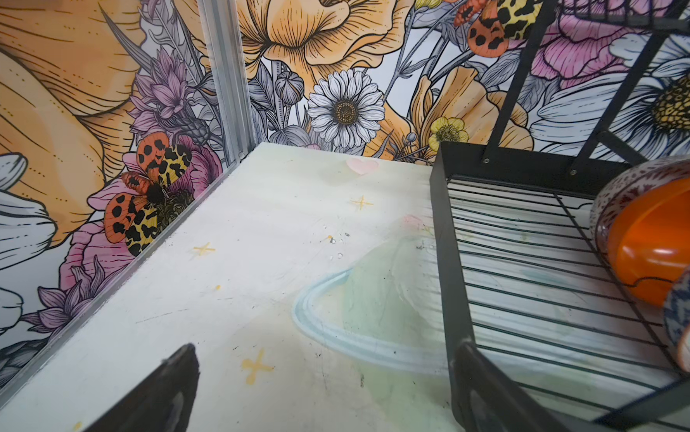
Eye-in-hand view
Estimate depth: the spot at pixel [201, 246]. Roughly is fine. Don't use digits.
Twenty-seven centimetres
Range to the spot at pixel [272, 113]? Roughly is fine. Don't use digits.
Forty-six centimetres
Which has more distance from the camera: the spot at pixel [459, 380] or the spot at pixel [619, 315]?
The spot at pixel [619, 315]
Is distance camera to the spot at pixel [99, 152] smaller than 40 centimetres? Reply YES or NO.
YES
how much behind the spot at pixel [170, 296] is the spot at pixel [467, 12]
Roughly is fine. Don't use digits.
Eleven centimetres
Next, the distance between the spot at pixel [170, 296] and the spot at pixel [619, 315]. Roughly is fine. Don't use digits.
Forty centimetres
